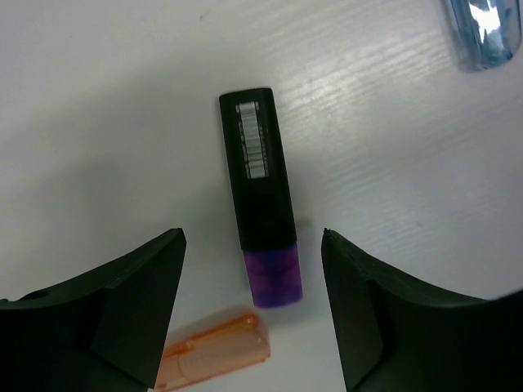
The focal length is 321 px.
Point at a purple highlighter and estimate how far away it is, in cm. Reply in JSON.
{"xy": [261, 205], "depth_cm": 14.6}
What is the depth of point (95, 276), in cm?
8.9
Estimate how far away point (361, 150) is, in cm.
15.7
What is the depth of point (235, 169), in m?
0.145
